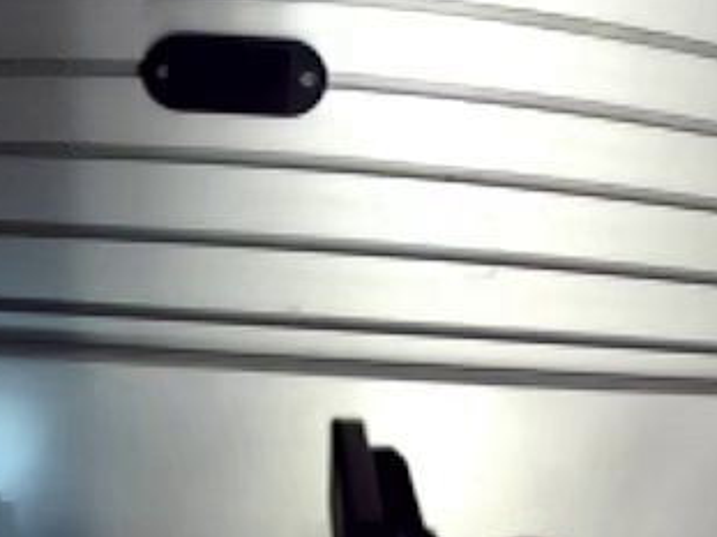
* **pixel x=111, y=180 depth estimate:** 20.1 in
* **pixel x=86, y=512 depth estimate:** 22.1 in
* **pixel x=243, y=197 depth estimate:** 20.6 in
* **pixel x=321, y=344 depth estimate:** 21.9 in
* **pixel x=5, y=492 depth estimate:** 21.6 in
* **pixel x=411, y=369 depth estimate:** 22.2 in
